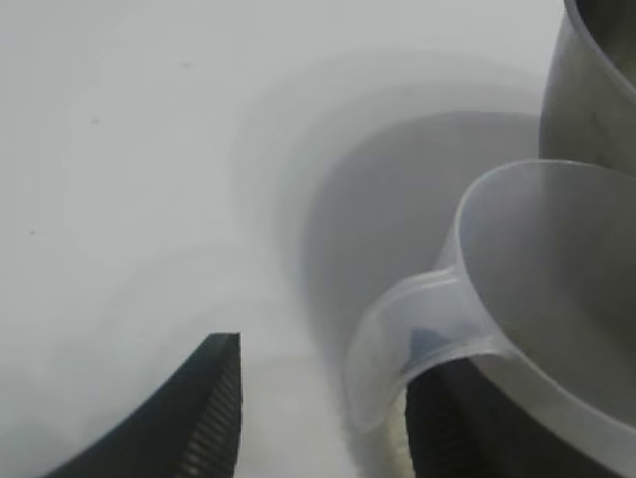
Which is more close to camera, the spot at 331,245 or the spot at 386,138?
a: the spot at 331,245
b: the spot at 386,138
Answer:
a
How far does the spot at 57,77 lie from the point of view of this shot?
a: 27.7 cm
b: 13.7 cm
Answer:
a
How far apart, point to point, are the spot at 341,141 and the spot at 57,77?
a: 7.0 cm
b: 12.7 cm
Answer:
b
Taking depth into account, what's the distance between the spot at 380,187 and the spot at 331,245?
a: 16.5 cm
b: 8.2 cm
c: 4.1 cm
d: 33.0 cm
Answer:
c
